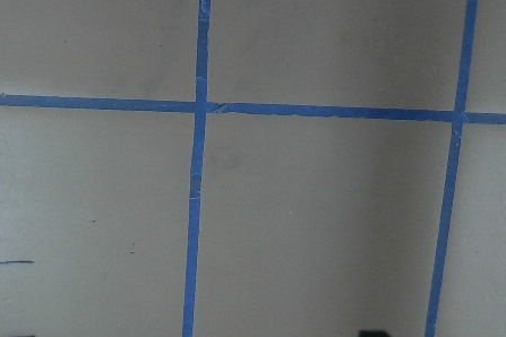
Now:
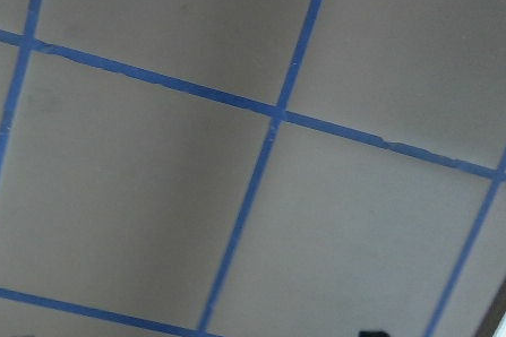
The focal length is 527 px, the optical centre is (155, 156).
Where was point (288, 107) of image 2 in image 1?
[467, 109]
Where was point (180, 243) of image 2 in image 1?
[386, 268]
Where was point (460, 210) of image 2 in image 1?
out of view
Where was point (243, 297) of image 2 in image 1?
[463, 310]
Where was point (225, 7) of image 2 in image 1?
[384, 27]
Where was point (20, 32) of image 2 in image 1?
[193, 99]
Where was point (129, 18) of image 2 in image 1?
[293, 61]
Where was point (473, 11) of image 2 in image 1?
out of view
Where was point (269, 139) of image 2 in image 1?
[456, 144]
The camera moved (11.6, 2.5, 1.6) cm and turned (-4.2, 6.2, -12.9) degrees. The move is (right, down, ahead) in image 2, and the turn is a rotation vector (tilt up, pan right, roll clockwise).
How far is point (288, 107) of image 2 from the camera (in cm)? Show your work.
In image 1: (467, 109)
Lens distortion: small
Corrected for the turn = (467, 109) rotated by (4.2, -6.2, 12.9) degrees = (402, 135)
Parallax in x = 402 − 288 = 114 px
Pixels from centre = 402 − 155 = 247 px
Depth = (focal length × move right − pixels from centre × move ahead) / parallax = (527 × 11.6 − 247 × 1.6) / 114 = (6113.2 − 395.2) / 114 = 5718 / 114 = 50.2 cm
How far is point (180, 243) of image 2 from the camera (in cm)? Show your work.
In image 1: (386, 268)
Lens distortion: small
Corrected for the turn = (386, 268) rotated by (4.2, -6.2, 12.9) degrees = (294, 265)
Parallax in x = 294 − 180 = 114 px
Pixels from centre = 294 − 155 = 139 px
Depth = (focal length × move right − pixels from centre × move ahead) / parallax = (527 × 11.6 − 139 × 1.6) / 114 = (6113.2 − 222.4) / 114 = 5890.8 / 114 = 51.7 cm
